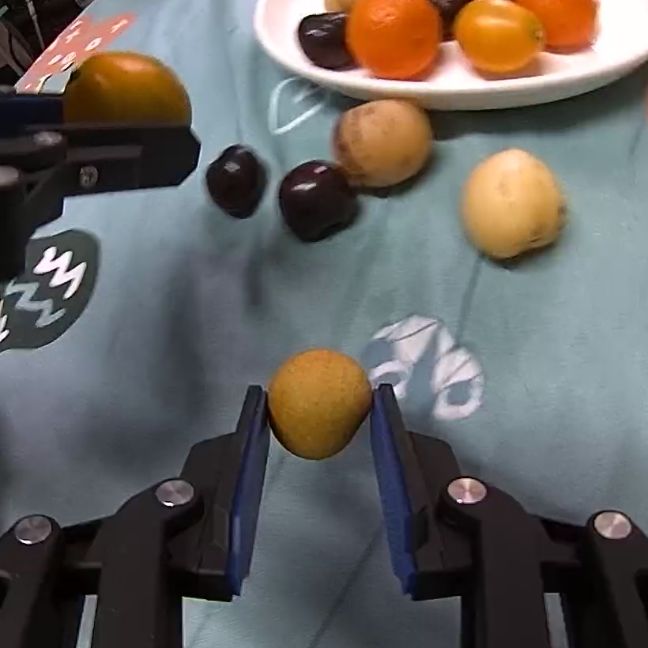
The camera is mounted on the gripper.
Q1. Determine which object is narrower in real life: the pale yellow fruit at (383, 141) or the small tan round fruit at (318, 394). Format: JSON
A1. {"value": "small tan round fruit"}

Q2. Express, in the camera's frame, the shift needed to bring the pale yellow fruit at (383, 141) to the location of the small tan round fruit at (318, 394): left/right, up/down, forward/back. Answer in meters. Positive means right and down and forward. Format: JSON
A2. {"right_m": -0.024, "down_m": 0.079, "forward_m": -0.073}

